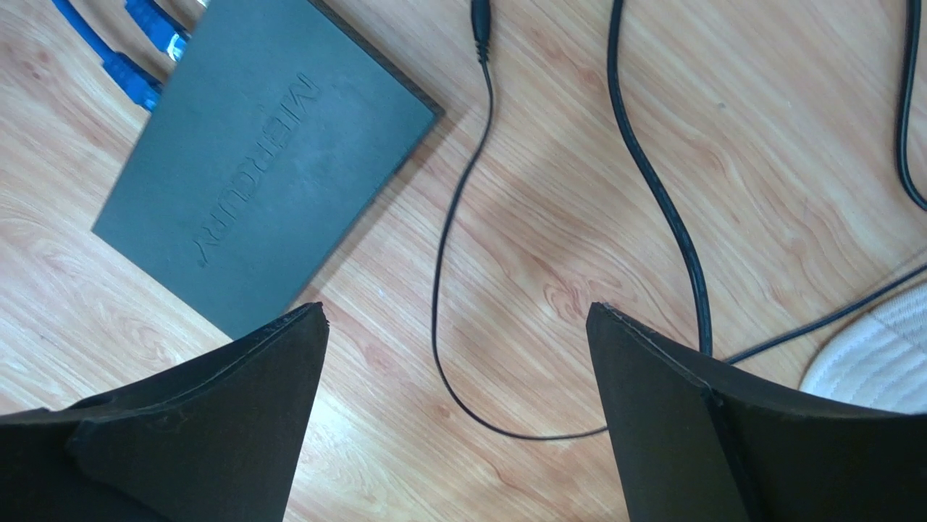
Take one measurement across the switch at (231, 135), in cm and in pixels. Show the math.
Real size ≈ 10.0 cm
Opposite edges: (166, 85), (351, 227)
Size in pixels = √((351 - 166)² + (227 - 85)²) = 233 px
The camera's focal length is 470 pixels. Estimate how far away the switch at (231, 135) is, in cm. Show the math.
Distance from the camera = focal length · real size / size in pixels = 470 · 10.0 / 233 = 20.2 cm
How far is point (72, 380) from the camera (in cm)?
30.4
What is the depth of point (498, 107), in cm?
20.9
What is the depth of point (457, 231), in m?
0.23
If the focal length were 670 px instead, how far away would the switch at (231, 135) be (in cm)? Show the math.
Distance from the camera = focal length · real size / size in pixels = 670 · 10.0 / 233 = 28.8 cm
